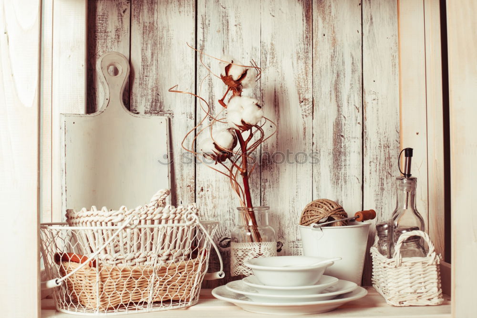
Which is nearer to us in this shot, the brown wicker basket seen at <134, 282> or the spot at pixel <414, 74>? brown wicker basket seen at <134, 282>
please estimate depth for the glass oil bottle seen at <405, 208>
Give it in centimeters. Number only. 121.5
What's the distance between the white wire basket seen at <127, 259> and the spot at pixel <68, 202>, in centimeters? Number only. 26.0
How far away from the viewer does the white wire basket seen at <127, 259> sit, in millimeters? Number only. 1105
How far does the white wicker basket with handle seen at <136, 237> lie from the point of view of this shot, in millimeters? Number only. 1099
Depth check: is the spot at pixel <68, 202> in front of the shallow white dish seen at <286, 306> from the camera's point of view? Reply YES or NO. NO
